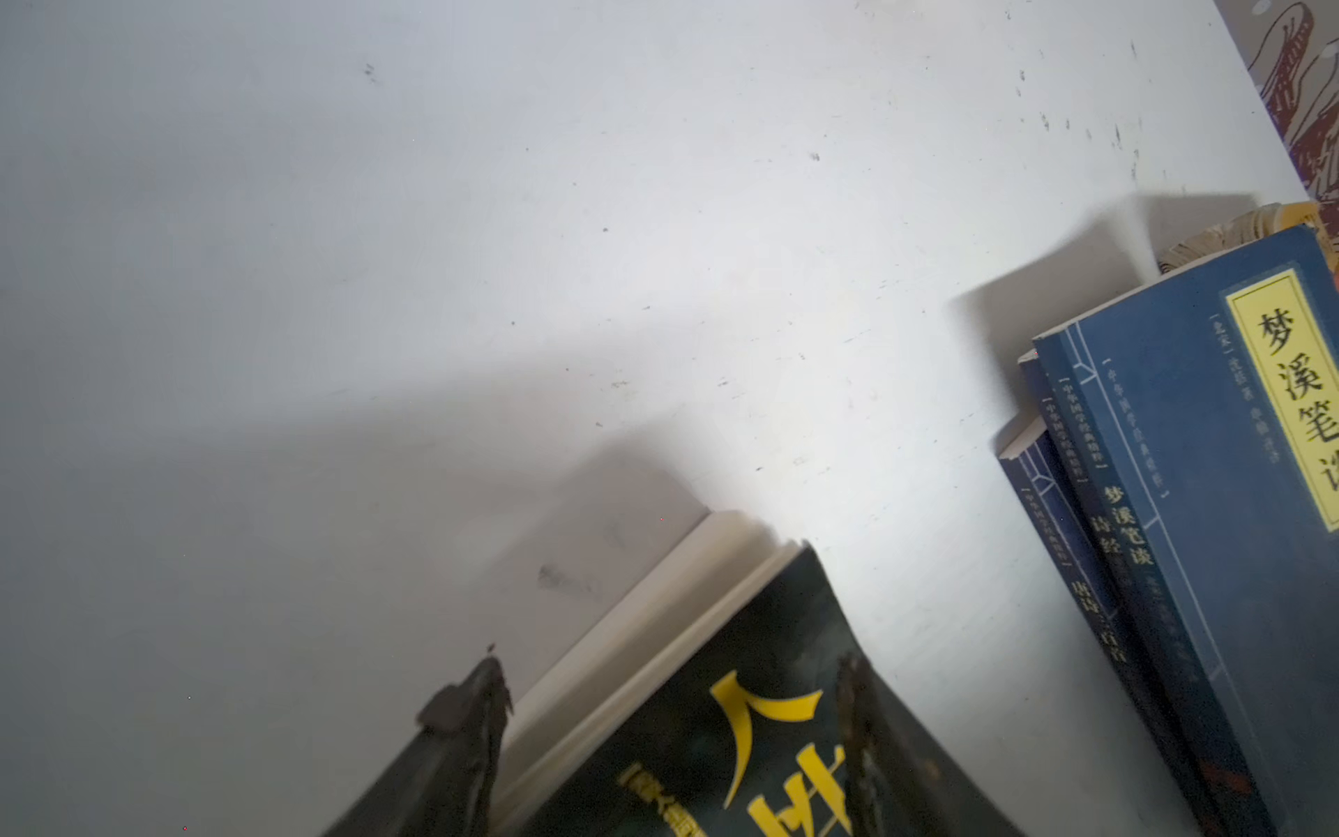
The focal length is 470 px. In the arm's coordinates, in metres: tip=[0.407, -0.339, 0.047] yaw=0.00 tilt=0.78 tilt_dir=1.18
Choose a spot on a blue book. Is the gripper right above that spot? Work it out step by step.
Blue book: pixel (1192, 376)
Going straight down, the gripper lands at: (625, 644)
Error right in the picture ≈ 0.205 m
Error up in the picture ≈ 0.079 m
Picture right, in the arm's axes = (cos(yaw), sin(yaw)) = (cos(0.00), sin(0.00)) = (1.000, 0.000)
Picture up, in the arm's axes = (-sin(yaw), cos(yaw)) = (0.000, 1.000)
Move = error right × picture right + error up × picture up = 0.205 × (1.000, 0.000) + 0.079 × (0.000, 1.000) = (0.205, 0.079) m
New position = tip + move = (0.407, -0.339) + (0.205, 0.079) = (0.612, -0.260) m
Length of the move = √(0.205² + 0.079²) = 0.220 m
Lined up (within 0.02 m)? 0.220 ≥ 0.02, so no
